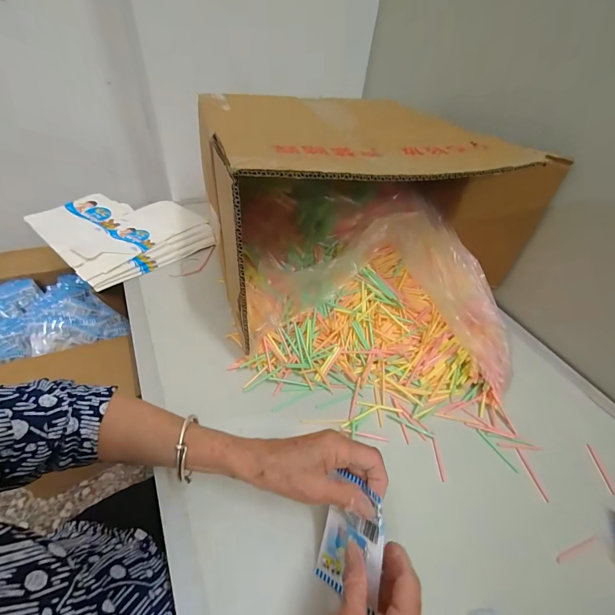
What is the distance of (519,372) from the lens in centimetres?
57.5

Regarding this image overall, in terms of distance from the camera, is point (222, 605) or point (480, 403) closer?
point (222, 605)

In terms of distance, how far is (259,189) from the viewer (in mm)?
555

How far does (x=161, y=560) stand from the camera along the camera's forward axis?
380 mm

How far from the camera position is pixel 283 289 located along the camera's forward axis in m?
0.489

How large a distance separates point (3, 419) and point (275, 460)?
0.688 ft

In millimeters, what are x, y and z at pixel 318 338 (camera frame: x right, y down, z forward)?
(17, 49, 505)

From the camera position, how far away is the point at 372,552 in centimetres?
28.2

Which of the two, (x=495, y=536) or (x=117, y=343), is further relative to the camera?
(x=117, y=343)

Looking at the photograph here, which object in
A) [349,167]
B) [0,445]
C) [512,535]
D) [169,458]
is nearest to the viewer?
[0,445]

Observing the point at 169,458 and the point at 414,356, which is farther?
the point at 414,356

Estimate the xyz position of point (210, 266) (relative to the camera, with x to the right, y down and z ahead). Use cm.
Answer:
(-19.0, -8.1, 63.4)

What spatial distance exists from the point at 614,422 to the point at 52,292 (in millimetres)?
1079

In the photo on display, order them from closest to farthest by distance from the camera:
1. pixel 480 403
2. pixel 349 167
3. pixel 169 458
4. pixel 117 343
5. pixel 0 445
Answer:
pixel 0 445
pixel 169 458
pixel 480 403
pixel 349 167
pixel 117 343

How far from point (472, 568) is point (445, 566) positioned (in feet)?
0.097

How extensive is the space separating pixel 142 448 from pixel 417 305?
17.56 inches

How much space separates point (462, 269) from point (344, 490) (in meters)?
0.394

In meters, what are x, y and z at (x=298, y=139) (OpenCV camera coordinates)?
(-0.015, -0.278, 0.535)

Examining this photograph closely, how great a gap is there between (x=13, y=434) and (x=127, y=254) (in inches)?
16.78

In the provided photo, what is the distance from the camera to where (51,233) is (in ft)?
2.053

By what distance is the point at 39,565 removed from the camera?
234mm

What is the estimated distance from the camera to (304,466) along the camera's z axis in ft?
0.897

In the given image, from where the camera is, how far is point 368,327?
0.513m
